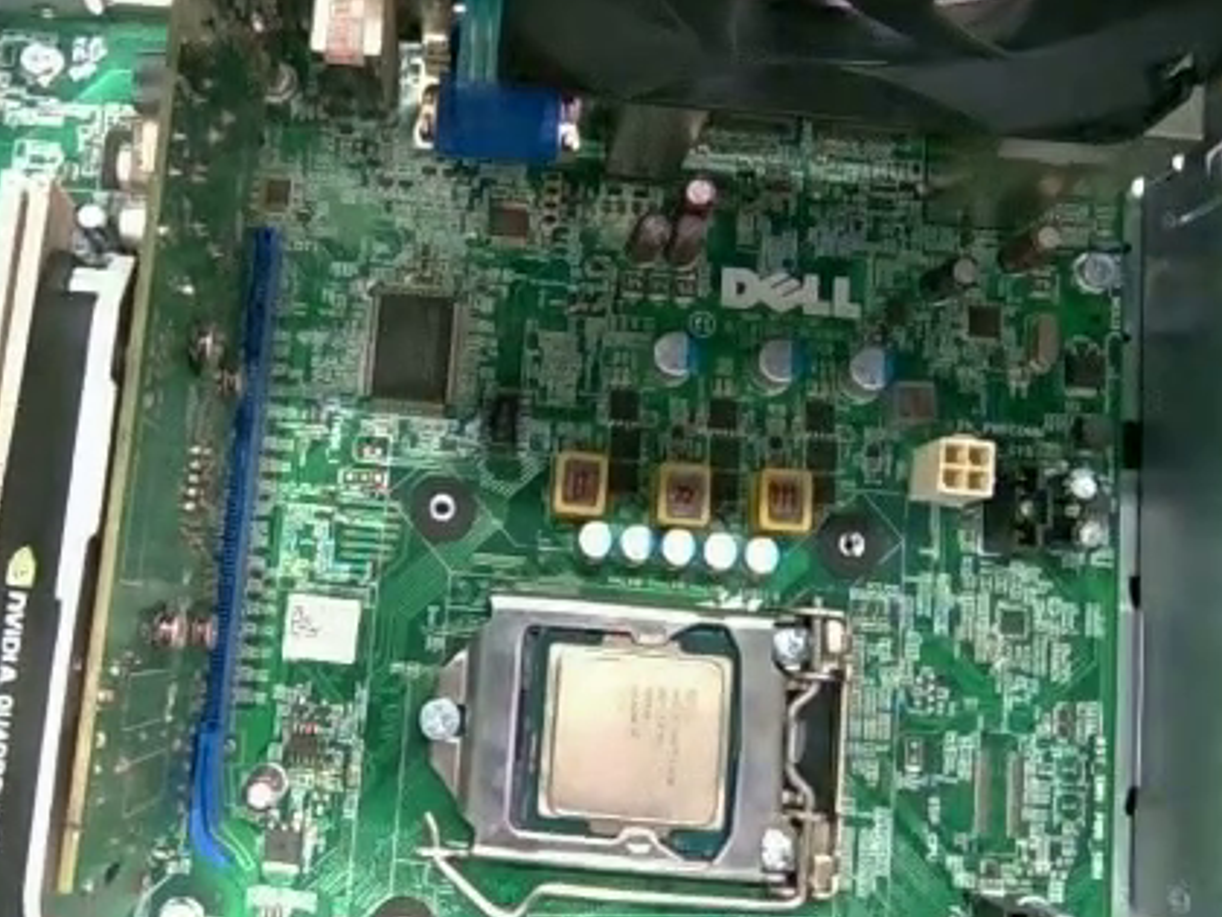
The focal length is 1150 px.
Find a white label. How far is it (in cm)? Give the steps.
Location: (318, 621)
Opposite edges: (287, 625), (356, 633)
Apparent size = √((356 - 287)² + (633 - 625)²) = 69 px
Actual size ≈ 1.3 cm
Depth = focal length × actual size / apparent size = 1150 × 1.3 / 69 = 21.7 cm
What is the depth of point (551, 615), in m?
0.205
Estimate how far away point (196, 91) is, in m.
0.154
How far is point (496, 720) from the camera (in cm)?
20.2
